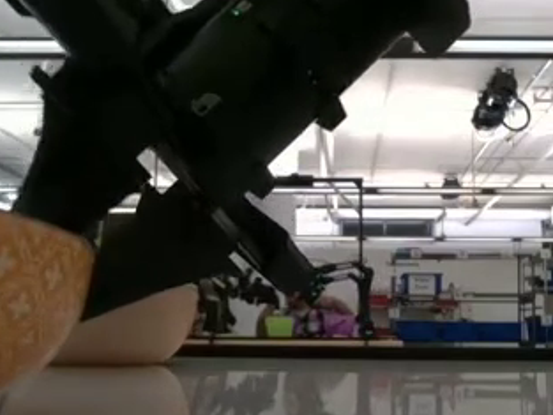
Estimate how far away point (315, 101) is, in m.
0.23
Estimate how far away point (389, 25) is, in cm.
23.6
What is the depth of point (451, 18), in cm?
24.1
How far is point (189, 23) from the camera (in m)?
0.23
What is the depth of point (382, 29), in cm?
23.4
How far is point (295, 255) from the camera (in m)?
0.27
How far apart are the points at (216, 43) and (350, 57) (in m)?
0.05
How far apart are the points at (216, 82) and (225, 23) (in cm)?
2.5
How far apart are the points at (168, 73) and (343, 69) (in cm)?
6.8
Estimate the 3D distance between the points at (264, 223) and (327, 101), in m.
0.07
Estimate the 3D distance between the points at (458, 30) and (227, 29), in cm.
9.7
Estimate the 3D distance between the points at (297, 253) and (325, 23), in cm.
10.2
